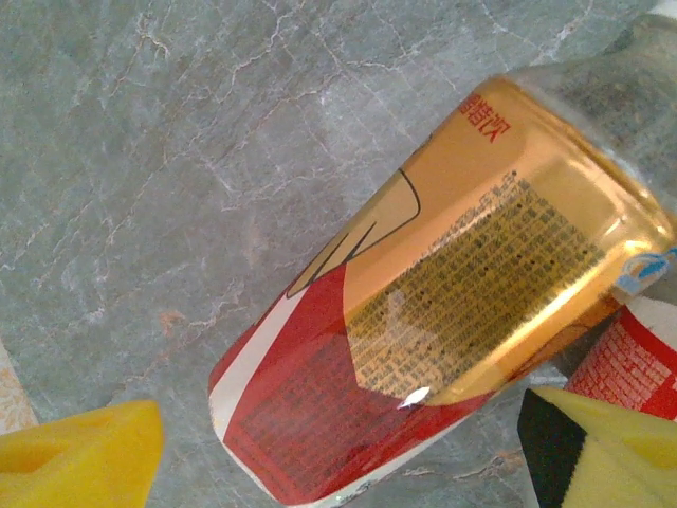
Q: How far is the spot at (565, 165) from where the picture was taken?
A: Roughly 8.3 centimeters.
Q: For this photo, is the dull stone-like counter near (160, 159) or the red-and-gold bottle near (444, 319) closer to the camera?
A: The closer one is the red-and-gold bottle.
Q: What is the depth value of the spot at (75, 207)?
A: The camera is 23.3 centimeters from the spot at (75, 207).
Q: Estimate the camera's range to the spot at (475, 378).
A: Looks like 10.4 centimeters.
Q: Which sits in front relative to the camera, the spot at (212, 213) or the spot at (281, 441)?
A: It's the spot at (281, 441).
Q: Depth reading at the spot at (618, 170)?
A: Roughly 8.0 centimeters from the viewpoint.
